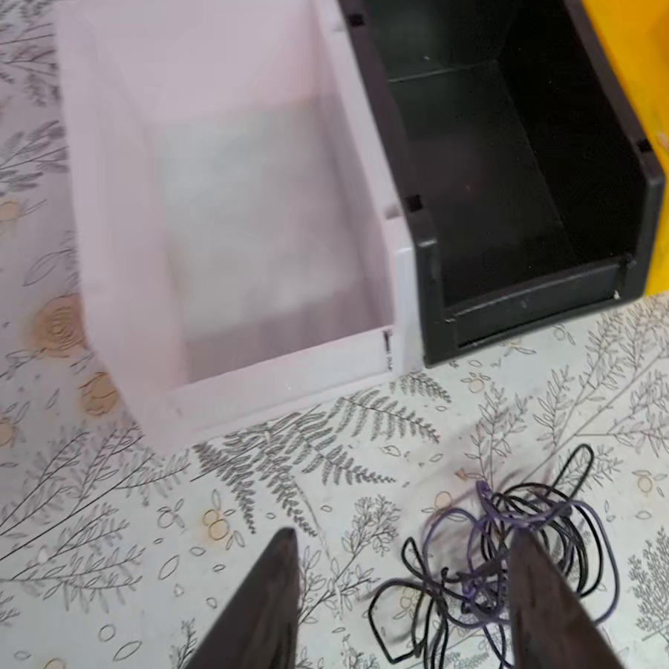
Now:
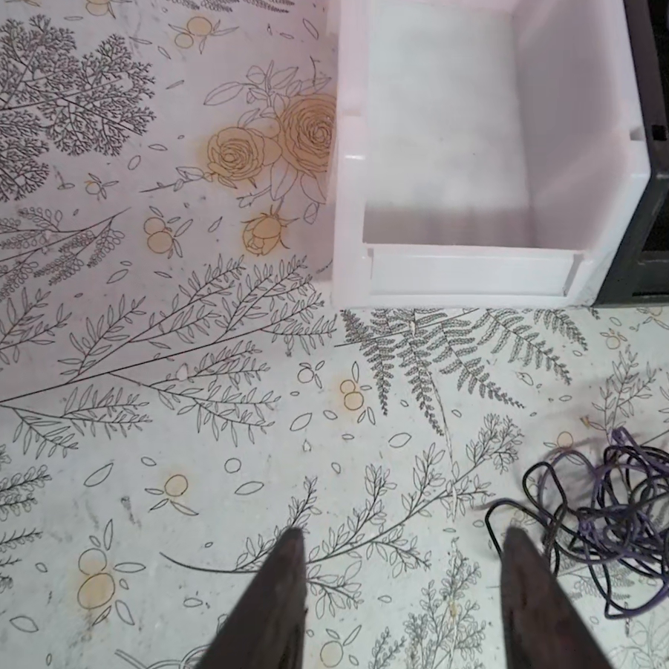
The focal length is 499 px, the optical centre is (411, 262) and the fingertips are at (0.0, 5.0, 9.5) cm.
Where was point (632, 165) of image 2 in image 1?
[395, 242]
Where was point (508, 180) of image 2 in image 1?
[339, 259]
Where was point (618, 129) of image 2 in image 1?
[377, 210]
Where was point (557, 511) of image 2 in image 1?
[442, 579]
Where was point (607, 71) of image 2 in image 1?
[359, 156]
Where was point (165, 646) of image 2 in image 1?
out of view
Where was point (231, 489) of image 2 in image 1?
[109, 657]
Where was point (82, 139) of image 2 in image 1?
out of view
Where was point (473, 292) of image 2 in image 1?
[298, 397]
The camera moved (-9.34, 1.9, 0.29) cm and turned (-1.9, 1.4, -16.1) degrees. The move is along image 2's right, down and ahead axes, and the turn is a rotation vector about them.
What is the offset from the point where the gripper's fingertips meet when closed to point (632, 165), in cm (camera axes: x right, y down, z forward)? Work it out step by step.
Match in image 1: (395, 242)
Lens distortion: small
Without the rotation = (395, 242) rotated by (1.9, -1.4, 16.1) degrees = (391, 220)
Shift in x = 391 - 632 = -241 px
Pixels from centre = 391 - 411 = -20 px
Depth = (focal length * move right - pixels from centre * move ahead) / shift = (499 * (-9.34) - (-20) * 0.29) / (-241) = (-4660.66 - (-5.8)) / (-241) = -4654.86 / (-241) = 19.3 cm
Right of the camera: about 8.6 cm
Down from the camera: about -3.5 cm
From the fingertips = (right, down, depth) - fingertips = (8.6, -3.5, 19.3) - (0.0, 5.0, 9.5) = (8.6, -8.5, 9.8) cm
Between the fingers? no
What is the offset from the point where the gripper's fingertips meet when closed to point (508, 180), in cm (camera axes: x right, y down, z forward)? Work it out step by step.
Match in image 1: (339, 259)
Lens distortion: small
Without the rotation = (339, 259) rotated by (1.9, -1.4, 16.1) degrees = (333, 221)
Shift in x = 333 - 508 = -175 px
Pixels from centre = 333 - 411 = -78 px
Depth = (focal length * move right - pixels from centre * move ahead) / shift = (499 * (-9.34) - (-78) * 0.29) / (-175) = (-4660.66 - (-22.62)) / (-175) = -4638.04 / (-175) = 26.5 cm
Right of the camera: about 5.2 cm
Down from the camera: about -4.1 cm
From the fingertips = (right, down, depth) - fingertips = (5.2, -4.1, 26.5) - (0.0, 5.0, 9.5) = (5.2, -9.1, 17.0) cm
Between the fingers? no
